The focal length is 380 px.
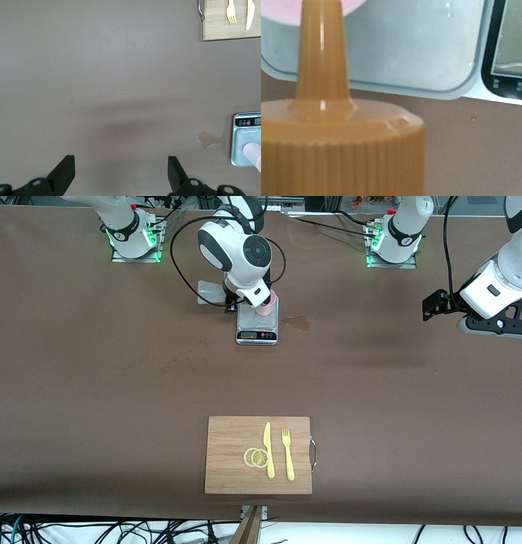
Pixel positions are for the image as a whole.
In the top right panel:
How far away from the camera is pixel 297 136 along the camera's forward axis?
7.3 centimetres

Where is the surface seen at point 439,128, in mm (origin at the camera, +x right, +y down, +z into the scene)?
(36, 23, 286)

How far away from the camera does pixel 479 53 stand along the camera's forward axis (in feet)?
0.73

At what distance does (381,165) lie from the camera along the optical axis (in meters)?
0.23

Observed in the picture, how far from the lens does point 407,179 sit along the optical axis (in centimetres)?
28.1

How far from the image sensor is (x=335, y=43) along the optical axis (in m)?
0.11

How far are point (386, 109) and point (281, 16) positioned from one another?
13.0 cm

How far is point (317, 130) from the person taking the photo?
0.253 ft

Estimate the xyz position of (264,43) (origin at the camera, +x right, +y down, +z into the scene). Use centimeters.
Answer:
(-8.2, -3.5, 24.2)

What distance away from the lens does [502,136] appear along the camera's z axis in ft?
0.92

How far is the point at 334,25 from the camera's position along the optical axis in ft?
0.37

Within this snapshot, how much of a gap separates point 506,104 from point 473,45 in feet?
0.22

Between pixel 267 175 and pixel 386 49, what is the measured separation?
0.17 metres

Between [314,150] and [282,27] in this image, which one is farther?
[282,27]

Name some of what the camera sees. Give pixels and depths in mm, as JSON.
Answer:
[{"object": "scale", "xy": [439, 41], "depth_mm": 223}]

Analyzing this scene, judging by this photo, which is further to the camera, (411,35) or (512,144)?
(512,144)

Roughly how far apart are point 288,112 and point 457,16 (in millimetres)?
149

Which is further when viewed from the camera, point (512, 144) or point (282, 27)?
point (512, 144)
